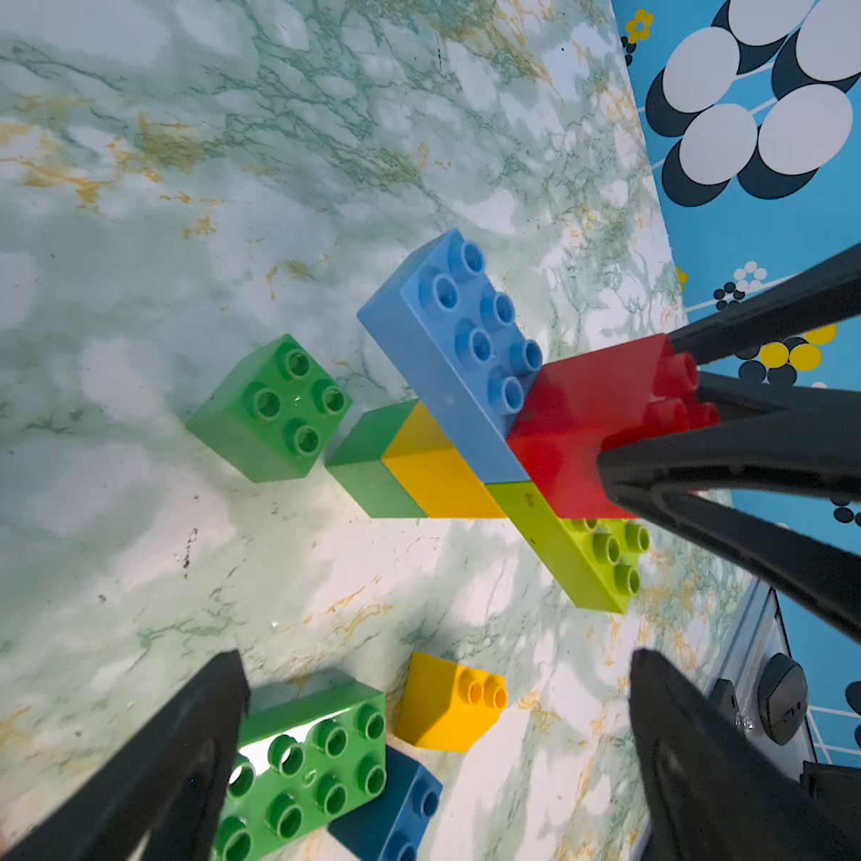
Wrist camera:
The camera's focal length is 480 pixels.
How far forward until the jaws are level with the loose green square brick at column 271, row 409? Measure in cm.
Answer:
6.9 centimetres.
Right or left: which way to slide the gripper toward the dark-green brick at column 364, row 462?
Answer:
Left.
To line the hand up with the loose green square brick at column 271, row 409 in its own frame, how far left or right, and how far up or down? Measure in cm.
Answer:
4.7 centimetres left and 2.1 centimetres up.
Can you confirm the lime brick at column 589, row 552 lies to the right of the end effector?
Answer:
Yes.
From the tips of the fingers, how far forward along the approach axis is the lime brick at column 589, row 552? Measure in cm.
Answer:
5.2 centimetres.
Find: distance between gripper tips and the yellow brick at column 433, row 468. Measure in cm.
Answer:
7.1 centimetres.
